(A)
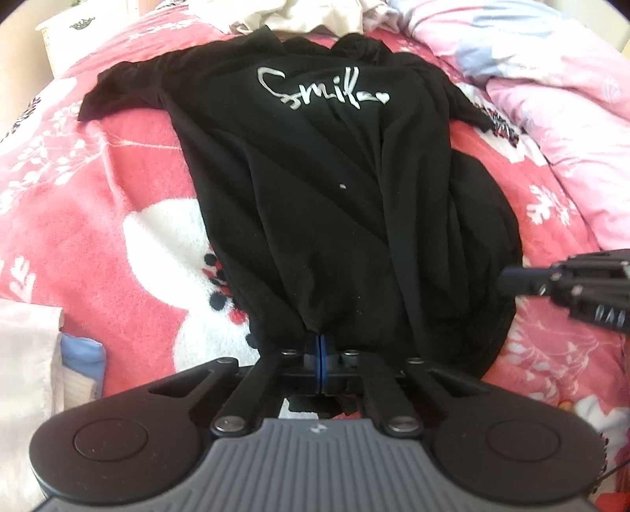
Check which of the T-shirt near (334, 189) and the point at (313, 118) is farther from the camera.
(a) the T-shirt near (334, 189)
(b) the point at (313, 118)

b

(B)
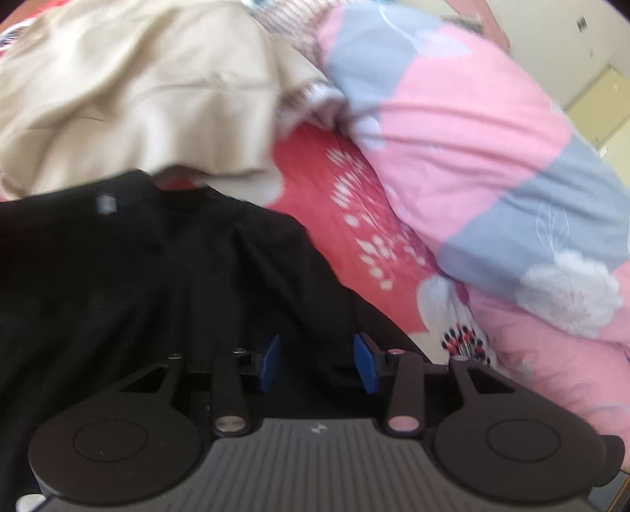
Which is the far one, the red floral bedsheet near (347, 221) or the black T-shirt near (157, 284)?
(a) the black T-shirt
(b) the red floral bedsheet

b

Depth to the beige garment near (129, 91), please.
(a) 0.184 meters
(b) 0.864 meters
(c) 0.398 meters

a

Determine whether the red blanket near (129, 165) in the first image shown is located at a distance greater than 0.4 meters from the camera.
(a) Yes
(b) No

b

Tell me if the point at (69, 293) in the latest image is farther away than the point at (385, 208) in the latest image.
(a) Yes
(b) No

b

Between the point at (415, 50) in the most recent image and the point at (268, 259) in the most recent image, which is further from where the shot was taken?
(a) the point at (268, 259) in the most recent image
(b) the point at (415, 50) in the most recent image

b

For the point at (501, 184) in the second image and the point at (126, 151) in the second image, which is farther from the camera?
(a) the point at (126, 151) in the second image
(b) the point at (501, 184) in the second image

b

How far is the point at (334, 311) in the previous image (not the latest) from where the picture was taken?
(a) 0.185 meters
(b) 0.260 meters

a

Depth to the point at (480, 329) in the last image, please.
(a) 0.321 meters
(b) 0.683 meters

a

